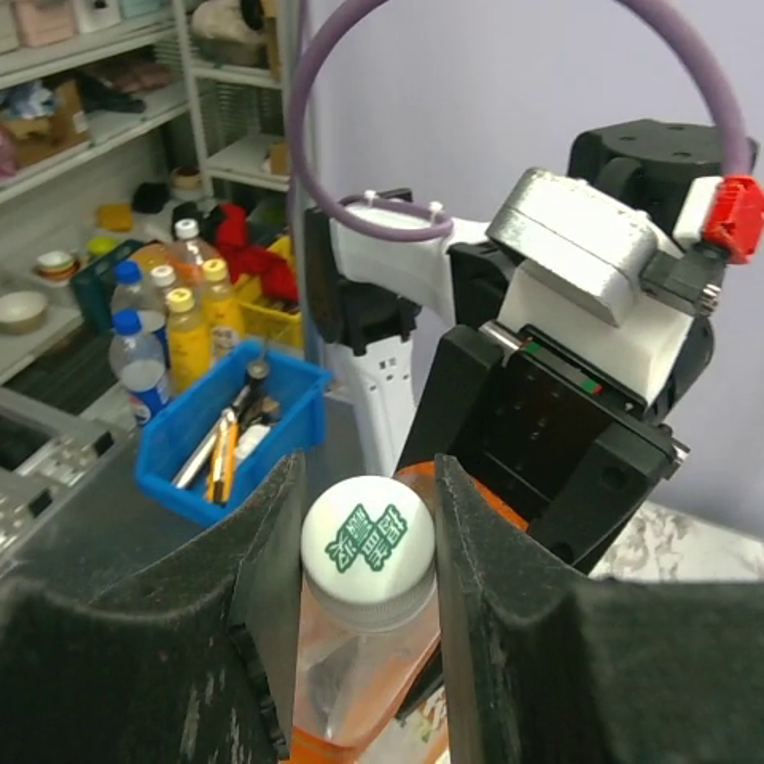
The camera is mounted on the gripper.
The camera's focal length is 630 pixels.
[request] With pixel columns counted from the left edge, is the bottle @ (134, 357)'s column minus the centre column negative or positive?
[reply] Negative
[request] Starting a slow upward pan at the bottom of the picture, which would a viewer see before the other: the bottle @ (134, 357) or the white cap @ (368, 529)?
[reply] The white cap
[request] Is it false that the white cap @ (368, 529) is closer to the camera than the bottle @ (134, 357)?
[reply] No
[request] Viewed from the camera, which direction does the white cap @ (368, 529) move if it trades places with the bottle @ (134, 357): left or right?
[reply] Left
